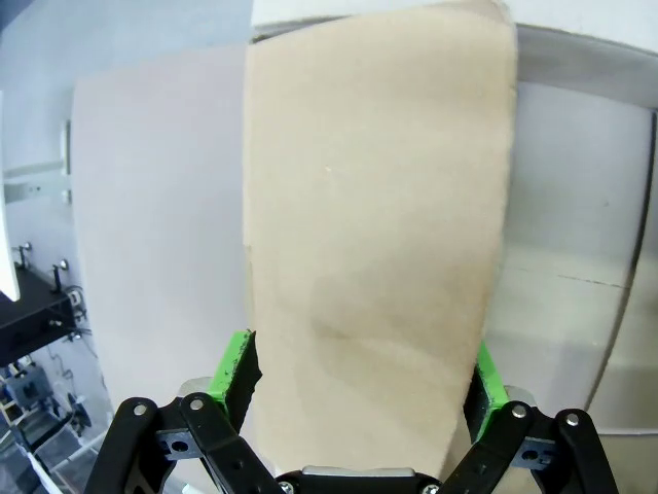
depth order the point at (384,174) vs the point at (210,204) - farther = point at (210,204)
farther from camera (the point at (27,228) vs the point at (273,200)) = point at (27,228)
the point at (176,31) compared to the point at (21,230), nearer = point at (176,31)
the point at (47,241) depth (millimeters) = 1960
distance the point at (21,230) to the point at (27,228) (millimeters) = 155
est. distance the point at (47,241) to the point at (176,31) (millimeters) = 1670
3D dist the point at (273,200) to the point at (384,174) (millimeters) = 53
